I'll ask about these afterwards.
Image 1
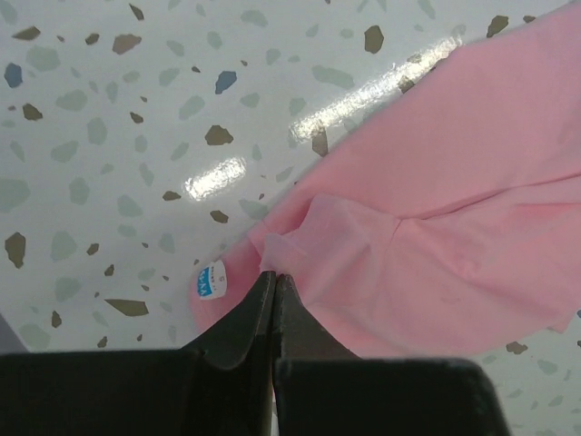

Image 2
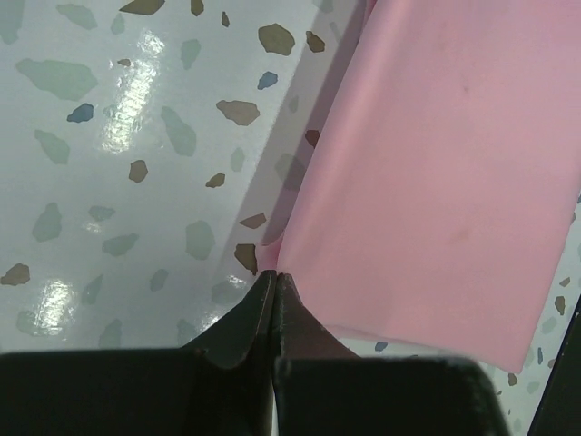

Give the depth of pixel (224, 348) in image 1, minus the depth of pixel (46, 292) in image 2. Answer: -7.8 cm
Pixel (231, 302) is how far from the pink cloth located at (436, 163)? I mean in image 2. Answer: 13.3 cm
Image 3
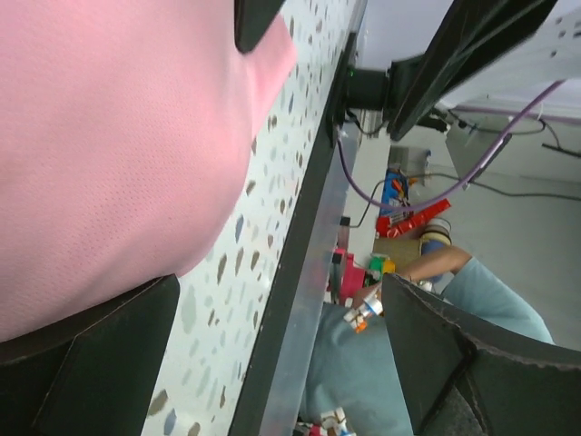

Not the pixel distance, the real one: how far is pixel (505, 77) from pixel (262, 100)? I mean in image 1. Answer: 17.4 cm
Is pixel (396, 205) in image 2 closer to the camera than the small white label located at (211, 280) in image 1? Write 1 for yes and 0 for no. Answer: 1
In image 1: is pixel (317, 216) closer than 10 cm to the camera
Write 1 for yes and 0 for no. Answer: 0
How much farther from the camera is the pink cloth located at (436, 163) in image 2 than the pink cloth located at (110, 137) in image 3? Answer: 10.0 cm
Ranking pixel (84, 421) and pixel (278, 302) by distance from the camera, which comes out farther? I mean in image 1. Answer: pixel (278, 302)
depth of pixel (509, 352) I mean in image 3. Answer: 6.8 cm
